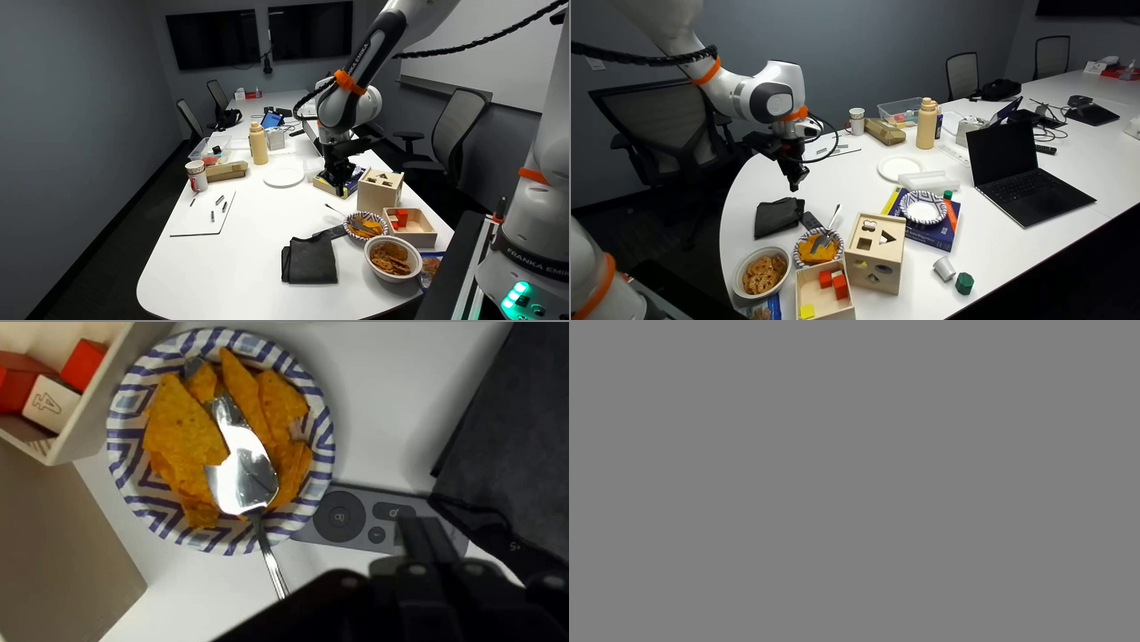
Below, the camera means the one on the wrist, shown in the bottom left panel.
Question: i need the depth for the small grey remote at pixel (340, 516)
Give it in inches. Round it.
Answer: 14 inches.

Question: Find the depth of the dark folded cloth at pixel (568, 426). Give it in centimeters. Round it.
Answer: 32 centimeters.

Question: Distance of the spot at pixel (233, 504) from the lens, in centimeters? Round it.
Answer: 34 centimeters.

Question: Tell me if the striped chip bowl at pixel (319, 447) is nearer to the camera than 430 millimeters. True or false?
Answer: True.

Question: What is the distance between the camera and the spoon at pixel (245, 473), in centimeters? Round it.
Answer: 33 centimeters.

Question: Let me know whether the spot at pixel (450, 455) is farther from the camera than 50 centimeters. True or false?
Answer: False.

